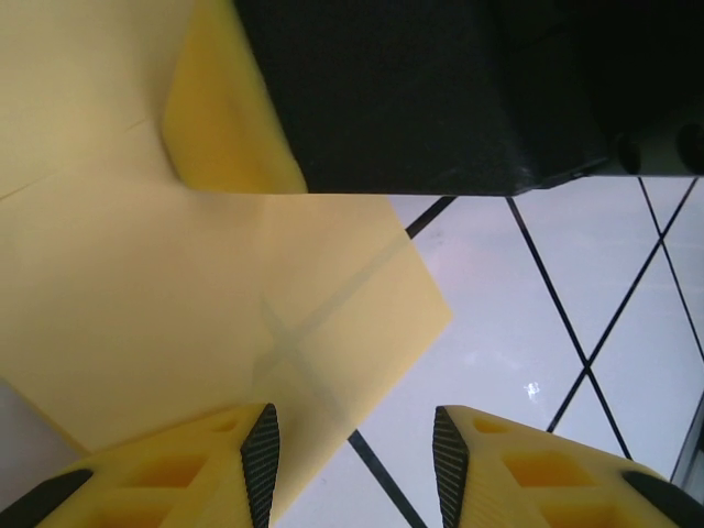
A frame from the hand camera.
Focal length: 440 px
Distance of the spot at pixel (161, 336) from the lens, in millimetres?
92 mm.
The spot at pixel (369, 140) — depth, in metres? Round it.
0.06 m.
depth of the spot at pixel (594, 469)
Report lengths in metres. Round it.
0.06 m.
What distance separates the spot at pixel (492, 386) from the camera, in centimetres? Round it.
15 cm.
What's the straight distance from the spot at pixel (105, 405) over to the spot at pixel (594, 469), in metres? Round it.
0.09 m.
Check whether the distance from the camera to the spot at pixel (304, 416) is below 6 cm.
No.
